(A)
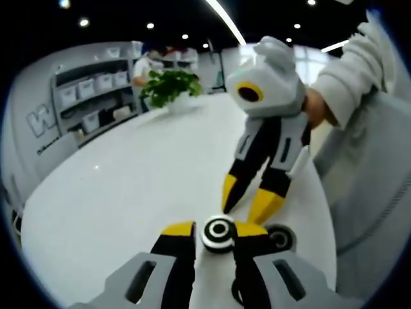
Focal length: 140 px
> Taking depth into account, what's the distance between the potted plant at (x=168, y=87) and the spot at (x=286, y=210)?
75.0 cm
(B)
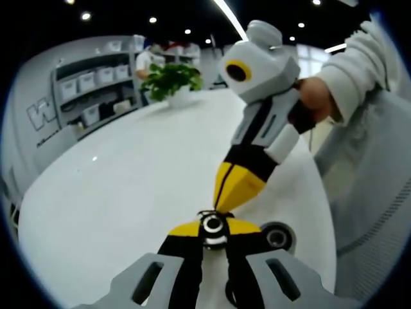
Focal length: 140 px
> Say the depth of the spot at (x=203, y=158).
25.9 cm
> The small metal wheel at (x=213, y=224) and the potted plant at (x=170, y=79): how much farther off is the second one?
49.8 cm
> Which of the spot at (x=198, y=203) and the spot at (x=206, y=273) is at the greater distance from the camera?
the spot at (x=198, y=203)
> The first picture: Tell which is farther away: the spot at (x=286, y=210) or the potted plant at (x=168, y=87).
the potted plant at (x=168, y=87)
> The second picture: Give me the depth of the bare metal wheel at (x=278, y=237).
9.7 cm
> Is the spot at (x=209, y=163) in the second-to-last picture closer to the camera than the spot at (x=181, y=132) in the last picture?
yes
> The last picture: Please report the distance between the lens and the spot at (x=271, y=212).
14.2 cm
